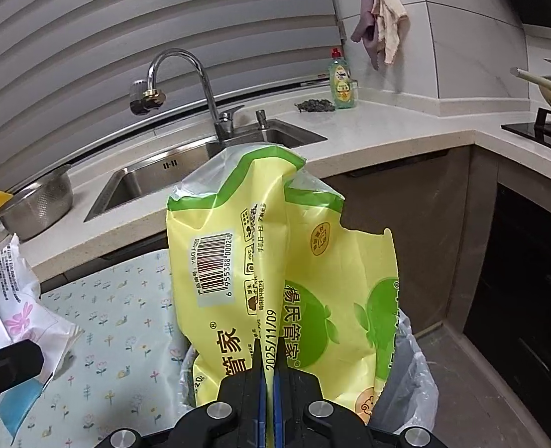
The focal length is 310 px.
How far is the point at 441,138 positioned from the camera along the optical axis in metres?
0.63

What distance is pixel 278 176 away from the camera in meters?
0.12

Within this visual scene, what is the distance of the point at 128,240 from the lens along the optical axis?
0.52 m

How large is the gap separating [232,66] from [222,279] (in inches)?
42.06

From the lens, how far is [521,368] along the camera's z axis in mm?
631

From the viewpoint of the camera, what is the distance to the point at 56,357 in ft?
0.37

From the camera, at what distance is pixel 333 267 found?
0.14 m

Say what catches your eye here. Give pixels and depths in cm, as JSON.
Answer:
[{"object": "yellow-green wrapper", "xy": [282, 276], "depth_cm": 11.4}, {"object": "lined bin", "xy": [416, 382], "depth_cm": 23.0}]

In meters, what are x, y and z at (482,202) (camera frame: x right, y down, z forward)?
(0.570, -0.081, 0.719)

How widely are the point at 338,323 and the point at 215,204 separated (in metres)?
0.08

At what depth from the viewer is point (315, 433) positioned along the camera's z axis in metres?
0.07

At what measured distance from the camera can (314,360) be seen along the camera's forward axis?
124 mm

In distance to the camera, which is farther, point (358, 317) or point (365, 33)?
point (365, 33)

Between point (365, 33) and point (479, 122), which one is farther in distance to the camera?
point (365, 33)

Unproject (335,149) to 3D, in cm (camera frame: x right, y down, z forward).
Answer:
(12.0, -15.2, 60.5)

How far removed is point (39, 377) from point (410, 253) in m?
0.83

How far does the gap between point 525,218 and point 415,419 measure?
0.66 m

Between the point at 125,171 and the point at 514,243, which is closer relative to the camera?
the point at 514,243
